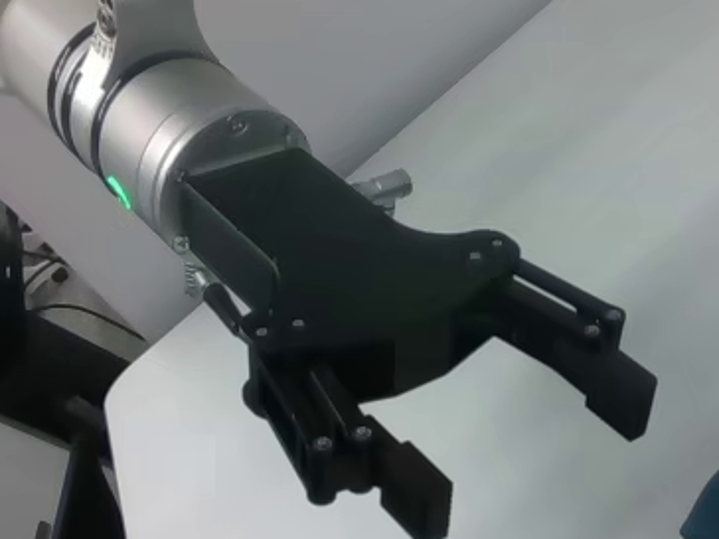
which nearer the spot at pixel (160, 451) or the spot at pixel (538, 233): The spot at pixel (538, 233).
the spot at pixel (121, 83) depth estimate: 38.7 cm.
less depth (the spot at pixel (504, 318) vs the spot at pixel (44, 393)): The spot at pixel (504, 318).
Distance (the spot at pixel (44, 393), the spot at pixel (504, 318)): 137.3 cm.
